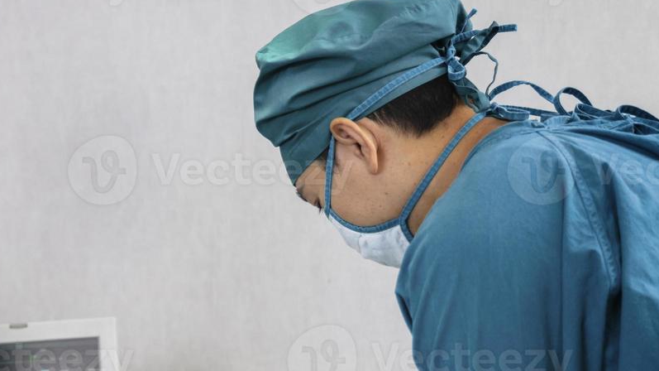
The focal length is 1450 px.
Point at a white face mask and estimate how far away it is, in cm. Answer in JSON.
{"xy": [389, 231], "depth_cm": 151.0}
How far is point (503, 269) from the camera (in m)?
1.330
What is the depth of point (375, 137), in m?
1.474
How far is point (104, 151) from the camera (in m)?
2.459
